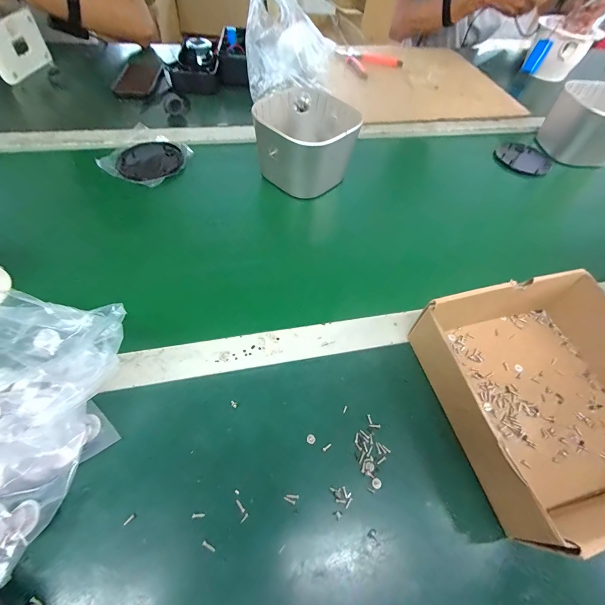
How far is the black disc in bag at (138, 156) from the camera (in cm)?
52.1
